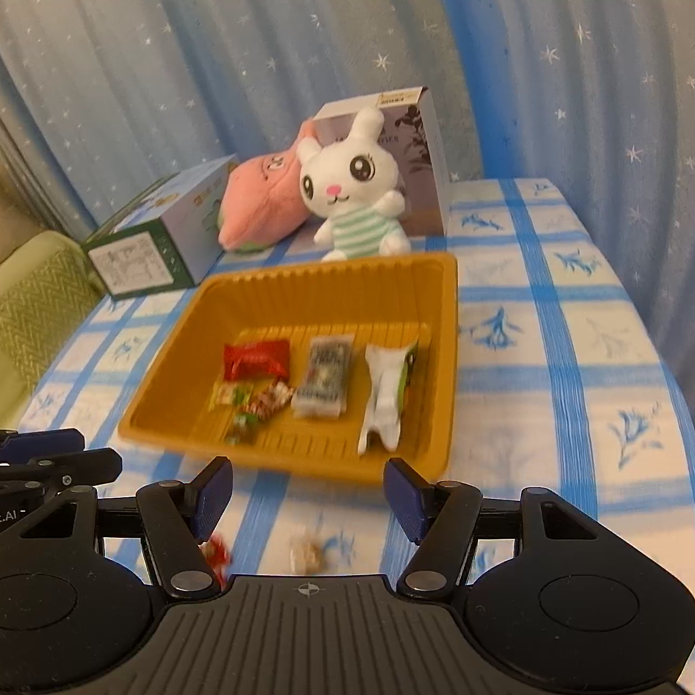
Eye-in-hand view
Q: From the camera's own point of view, is the green box near <154, 246> toward its right or left?
A: Left
Q: If an editor dragged the two together until they overlapped, respecting occlusion by depth, which of the red candy near <215, 550> or the pink plush near <261, 198> would get covered?
A: The pink plush
Q: Which way would you flick the white bunny plush near <357, 187>, left or right from the camera's view, to widen its gap to the red candy near <215, 550>?
A: Right
Q: To start with the leftmost of the two items in the image, which should the arm pick up, the red packet near <255, 358> or the white packet near <384, 398>?
A: The red packet
Q: Would sliding the white bunny plush near <357, 187> rightward in the image start closing the horizontal gap to the red candy near <215, 550>?
A: No
